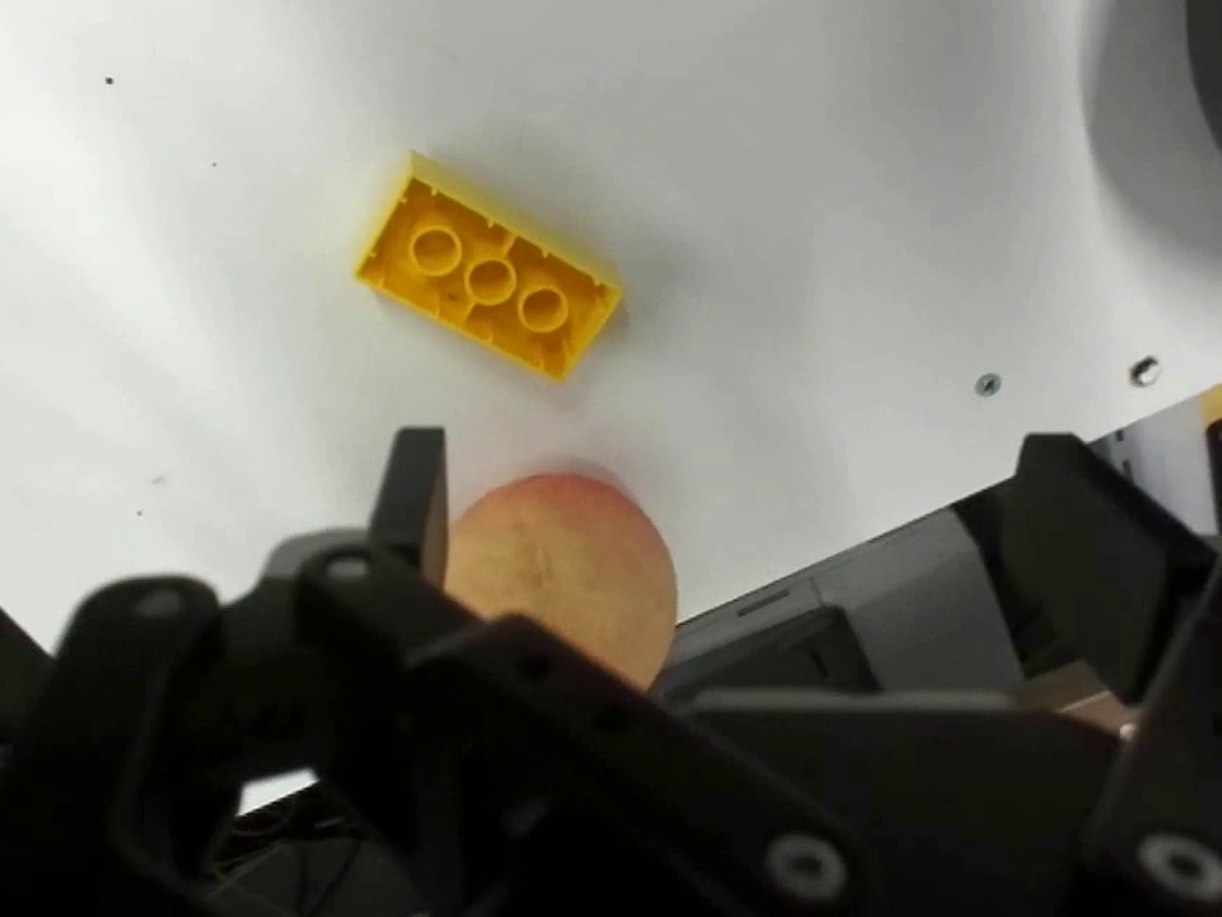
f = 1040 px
What is the maximum extent of the yellow block at (464, 260)? Answer in mm. A rough figure will do. Just the number.

66

I'm curious how wide the yellow block at (464, 260) is. Answer in mm. A rough figure will do. Just the number.

36

What depth does the camera see the yellow block at (464, 260) at? Answer in mm. A rough figure will do. Just the number.

280

